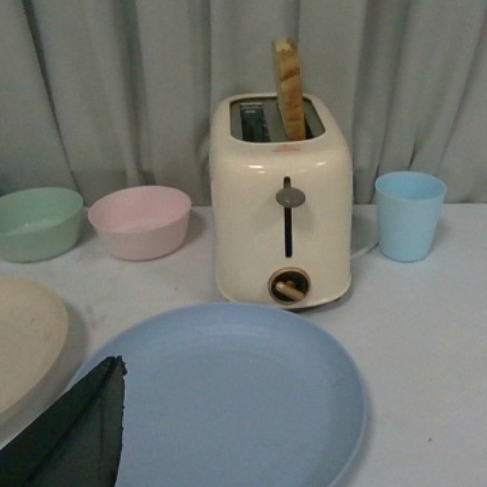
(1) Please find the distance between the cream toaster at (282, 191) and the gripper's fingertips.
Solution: 35.9 cm
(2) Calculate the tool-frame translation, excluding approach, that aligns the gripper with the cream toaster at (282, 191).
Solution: 0.6 cm left; 12.4 cm down
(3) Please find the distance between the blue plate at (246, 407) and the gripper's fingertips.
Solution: 34.6 cm
